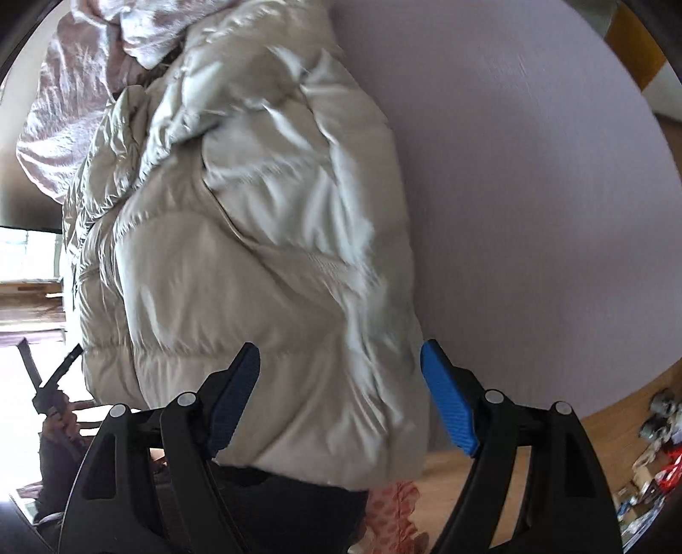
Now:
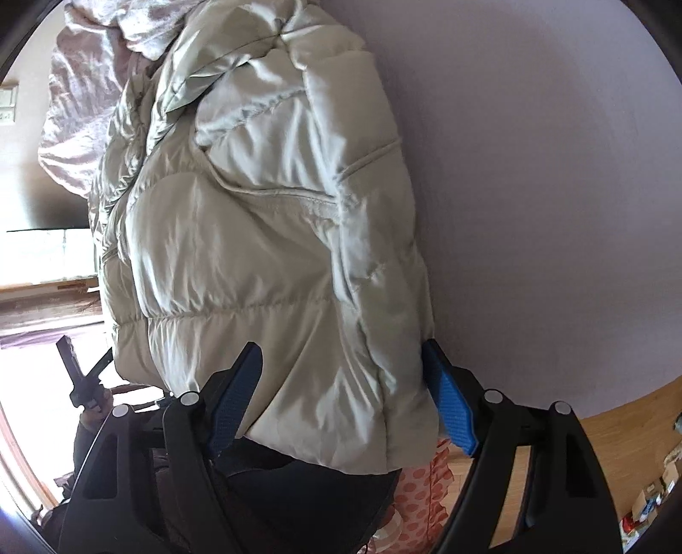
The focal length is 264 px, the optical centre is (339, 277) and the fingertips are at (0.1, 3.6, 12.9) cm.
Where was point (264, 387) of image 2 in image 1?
[276, 420]
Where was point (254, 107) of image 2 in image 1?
[276, 165]
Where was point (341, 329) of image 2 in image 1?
[350, 374]
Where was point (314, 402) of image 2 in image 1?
[326, 434]
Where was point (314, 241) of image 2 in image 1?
[330, 300]
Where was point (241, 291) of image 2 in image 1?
[256, 339]
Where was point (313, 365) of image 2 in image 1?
[325, 404]
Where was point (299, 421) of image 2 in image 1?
[311, 450]
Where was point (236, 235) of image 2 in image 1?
[251, 285]
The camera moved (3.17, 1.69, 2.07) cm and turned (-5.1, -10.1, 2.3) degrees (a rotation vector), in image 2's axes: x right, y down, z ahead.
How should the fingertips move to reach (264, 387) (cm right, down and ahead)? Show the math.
Match in image 1: (276, 420)
Lens distortion: significant, but it mostly cancels in the depth
With the camera's turn undone = (276, 420) rotated by (5.1, 10.1, -2.3) degrees = (330, 389)
Parallax in x = 330 − 264 = 66 px
Pixels from centre = 330 − 339 = -9 px
Depth = (focal length × move right − pixels from centre × move ahead) ÷ parallax = (264 × 3.17 − (-9) × 2.07) ÷ 66 = (836.88 − (-18.63)) ÷ 66 = 855.51 ÷ 66 = 13.0 cm
Right of the camera ≈ -4.0 cm
Down from the camera ≈ 6.0 cm
From the fingertips = (right, down, depth) − fingertips = (-4.0, 6.0, 13.0) − (0.1, 3.6, 12.9) = (-4.1, 2.4, 0.1) cm
Between the fingers? no
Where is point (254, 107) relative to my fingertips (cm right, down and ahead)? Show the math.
Match in image 1: (276, 165)
Lens distortion: too large to triangulate
Depth ≈ 11.9 cm
Right of the camera ≈ -4.7 cm
Down from the camera ≈ -9.5 cm
From the fingertips = (right, down, depth) − fingertips = (-4.7, -9.5, 11.9) − (0.1, 3.6, 12.9) = (-4.8, -13.1, -1.0) cm
Between the fingers? no
